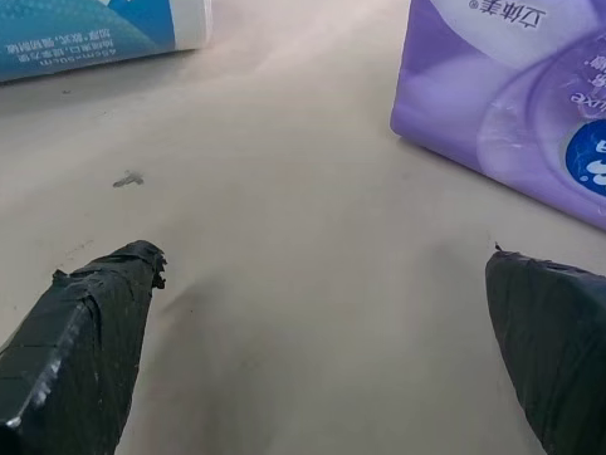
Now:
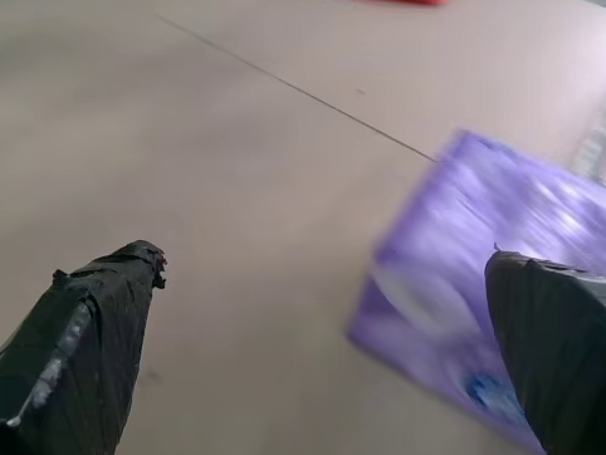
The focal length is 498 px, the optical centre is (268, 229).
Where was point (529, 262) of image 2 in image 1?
on the gripper
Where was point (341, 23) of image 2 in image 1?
out of view
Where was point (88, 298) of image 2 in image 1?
on the gripper
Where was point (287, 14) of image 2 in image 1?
out of view
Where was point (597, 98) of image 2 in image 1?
out of view
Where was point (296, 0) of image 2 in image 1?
out of view
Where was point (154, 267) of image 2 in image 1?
on the gripper
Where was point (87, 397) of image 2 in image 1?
on the gripper
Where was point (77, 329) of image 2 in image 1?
on the gripper
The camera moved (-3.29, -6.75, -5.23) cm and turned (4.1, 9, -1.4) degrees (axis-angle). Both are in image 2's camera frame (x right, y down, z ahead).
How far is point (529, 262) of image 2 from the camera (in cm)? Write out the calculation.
In image 1: it moves with the camera, so can't triangulate
Depth by eye ≈ 8.8 cm
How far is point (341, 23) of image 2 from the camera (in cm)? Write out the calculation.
In image 1: out of view, so can't triangulate
Depth by eye ≈ 41.5 cm
